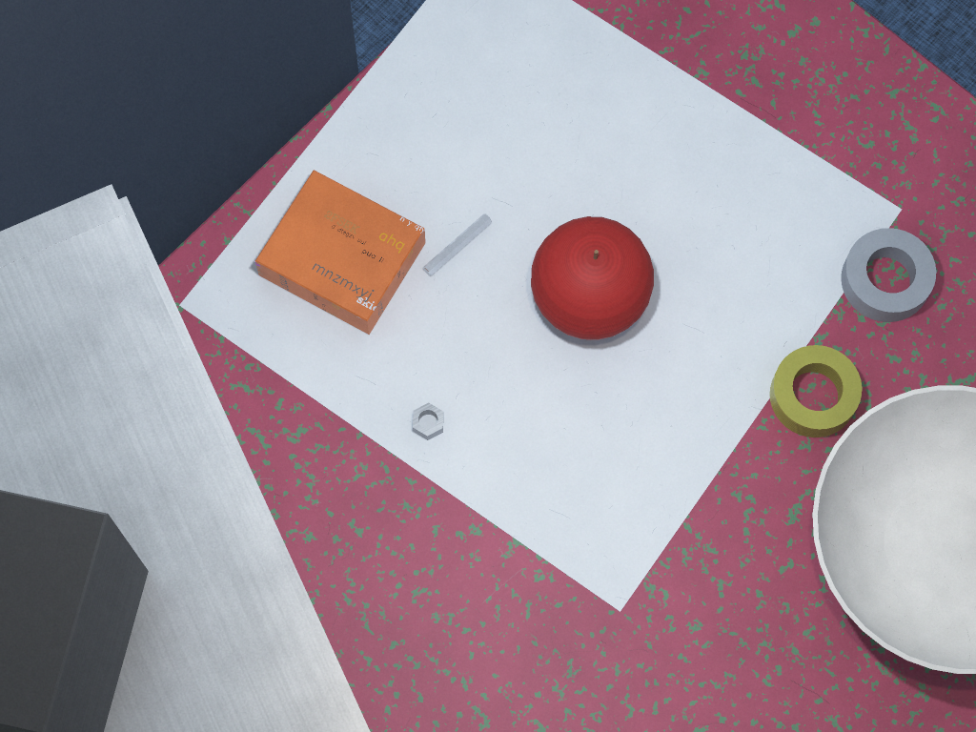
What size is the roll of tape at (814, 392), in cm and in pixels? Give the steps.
Physical size ≈ 6.0 cm
Edges: (795, 432), (836, 349)
Size in the image = √((836 − 795)² + (432 − 349)²) = 93 px
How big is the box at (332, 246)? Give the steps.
Physical size ≈ 8.7 cm
Edges: (281, 219), (401, 283)
Size in the image = √((401 − 281)² + (283 − 219)²) = 136 px
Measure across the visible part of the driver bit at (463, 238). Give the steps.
Physical size ≈ 5.6 cm
Edges: (425, 272), (488, 217)
Size in the image = √((488 − 425)² + (272 − 217)²) = 84 px
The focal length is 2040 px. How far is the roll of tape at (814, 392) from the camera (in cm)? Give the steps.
Depth = focal length × physical size ÷ size in the image = 2040 × 6.0 ÷ 93 = 131.6 cm
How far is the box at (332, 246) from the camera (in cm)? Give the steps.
Depth = focal length × physical size ÷ size in the image = 2040 × 8.7 ÷ 136 = 130.5 cm
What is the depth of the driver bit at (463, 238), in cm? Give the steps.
Depth = focal length × physical size ÷ size in the image = 2040 × 5.6 ÷ 84 = 136.0 cm
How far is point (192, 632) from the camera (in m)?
0.785
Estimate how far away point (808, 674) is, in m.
1.253
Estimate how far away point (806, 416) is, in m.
1.285
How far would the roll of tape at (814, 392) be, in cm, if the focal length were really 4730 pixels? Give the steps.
Depth = focal length × physical size ÷ size in the image = 4730 × 6.0 ÷ 93 = 305.2 cm
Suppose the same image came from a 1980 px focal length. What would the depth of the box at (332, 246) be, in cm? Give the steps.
Depth = focal length × physical size ÷ size in the image = 1980 × 8.7 ÷ 136 = 126.7 cm
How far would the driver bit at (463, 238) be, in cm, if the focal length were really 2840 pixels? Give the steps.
Depth = focal length × physical size ÷ size in the image = 2840 × 5.6 ÷ 84 = 189.3 cm
